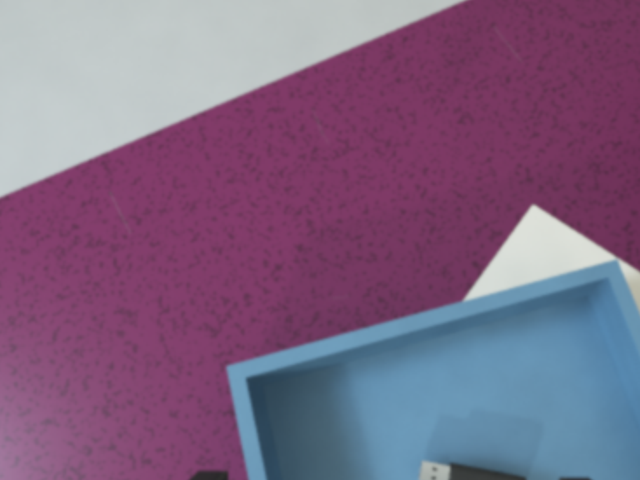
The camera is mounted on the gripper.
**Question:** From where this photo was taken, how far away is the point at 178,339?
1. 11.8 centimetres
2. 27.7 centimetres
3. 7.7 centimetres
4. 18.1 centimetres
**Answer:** 2. 27.7 centimetres

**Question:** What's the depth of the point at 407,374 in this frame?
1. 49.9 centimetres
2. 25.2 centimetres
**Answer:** 2. 25.2 centimetres

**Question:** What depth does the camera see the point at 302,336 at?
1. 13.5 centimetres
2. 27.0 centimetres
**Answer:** 2. 27.0 centimetres

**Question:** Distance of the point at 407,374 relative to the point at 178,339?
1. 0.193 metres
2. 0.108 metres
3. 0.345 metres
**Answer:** 2. 0.108 metres

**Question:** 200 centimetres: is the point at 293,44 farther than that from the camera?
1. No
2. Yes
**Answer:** 1. No

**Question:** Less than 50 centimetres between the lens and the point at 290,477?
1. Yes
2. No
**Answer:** 1. Yes

